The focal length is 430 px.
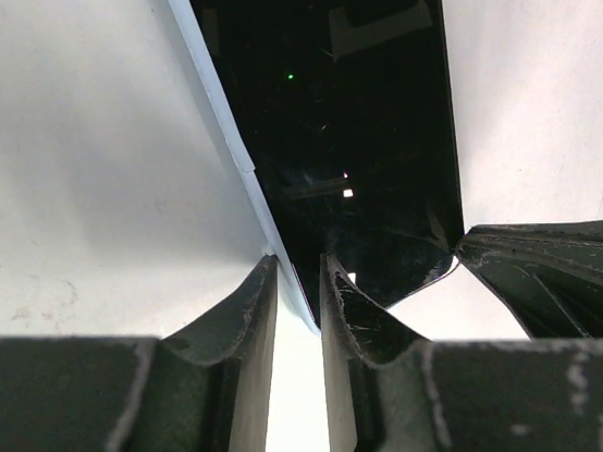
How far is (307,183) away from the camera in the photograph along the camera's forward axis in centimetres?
14.1

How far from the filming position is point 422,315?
0.672 ft

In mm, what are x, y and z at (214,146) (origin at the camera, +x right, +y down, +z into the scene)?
(-26, -24, 128)

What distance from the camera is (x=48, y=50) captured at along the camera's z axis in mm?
101

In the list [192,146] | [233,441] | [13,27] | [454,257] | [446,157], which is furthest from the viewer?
[454,257]

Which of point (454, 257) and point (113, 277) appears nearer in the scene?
point (113, 277)

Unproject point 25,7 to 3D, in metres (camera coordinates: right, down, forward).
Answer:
(-0.064, -0.051, 0.096)

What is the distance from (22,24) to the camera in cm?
9.7

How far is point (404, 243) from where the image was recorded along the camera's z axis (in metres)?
0.17

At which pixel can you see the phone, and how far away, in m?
(332,94), 0.133 m

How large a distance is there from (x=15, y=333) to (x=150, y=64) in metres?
0.09

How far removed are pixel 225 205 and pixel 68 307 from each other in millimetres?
57

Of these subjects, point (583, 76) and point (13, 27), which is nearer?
point (13, 27)

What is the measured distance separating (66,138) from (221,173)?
4.3 cm

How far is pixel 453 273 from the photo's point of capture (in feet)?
0.67

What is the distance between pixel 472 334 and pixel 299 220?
5.57 inches

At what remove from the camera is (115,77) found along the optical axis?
10.9 centimetres

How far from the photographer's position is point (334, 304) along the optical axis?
0.328 ft
